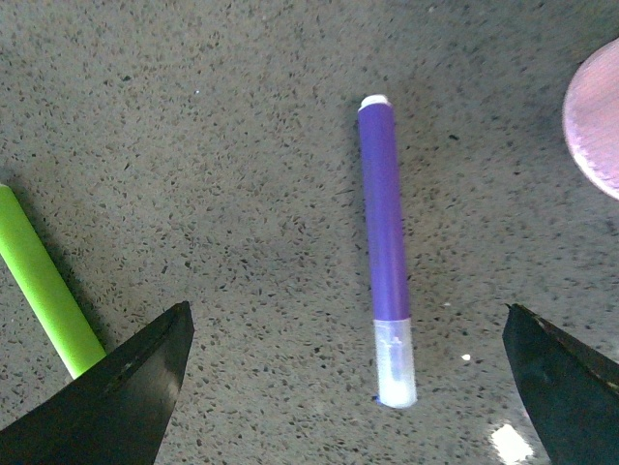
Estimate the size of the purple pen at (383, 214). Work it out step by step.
True size ≈ 13.1 cm
Edge pixels: (375, 95), (398, 407)
Size in the image = √((398 - 375)² + (407 - 95)²) = 313 px
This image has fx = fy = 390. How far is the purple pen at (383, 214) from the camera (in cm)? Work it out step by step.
Distance = focal length · true size / size in the image = 390 · 13.1 / 313 = 16.3 cm
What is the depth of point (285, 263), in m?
0.173
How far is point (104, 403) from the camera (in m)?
0.065
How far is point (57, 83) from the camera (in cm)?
18.6
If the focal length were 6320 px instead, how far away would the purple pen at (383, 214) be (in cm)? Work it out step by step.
Distance = focal length · true size / size in the image = 6320 · 13.1 / 313 = 264.5 cm
